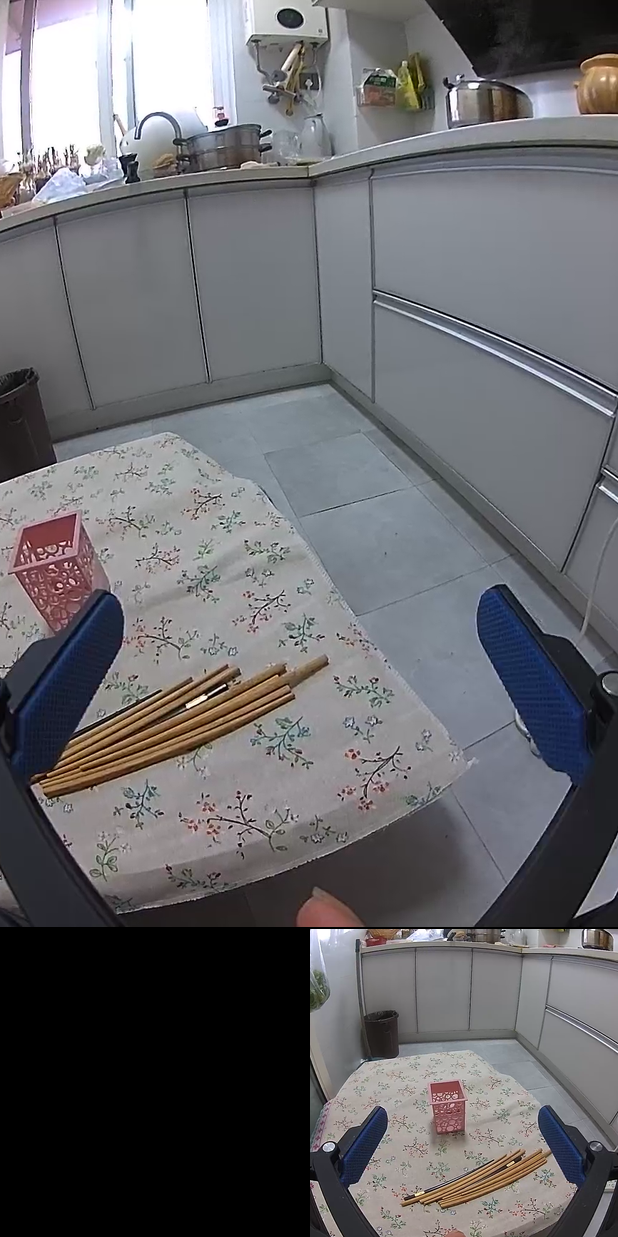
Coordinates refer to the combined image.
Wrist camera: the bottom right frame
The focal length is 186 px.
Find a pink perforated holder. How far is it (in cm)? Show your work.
Pixel: (447, 1106)
Endpoints: (432, 1108), (465, 1105)
Span in pixels = sqrt((465 - 432)^2 + (1108 - 1105)^2) = 33 px
Real span ≈ 6.9 cm
Distance = focal length * real span / span in pixels = 186 * 6.9 / 33 = 38.9 cm
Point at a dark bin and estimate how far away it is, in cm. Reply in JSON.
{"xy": [382, 1033], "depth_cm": 108.8}
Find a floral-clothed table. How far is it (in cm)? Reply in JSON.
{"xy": [392, 1079], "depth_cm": 57.5}
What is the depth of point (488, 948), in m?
1.194
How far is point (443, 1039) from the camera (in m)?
1.487
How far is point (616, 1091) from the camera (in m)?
0.579
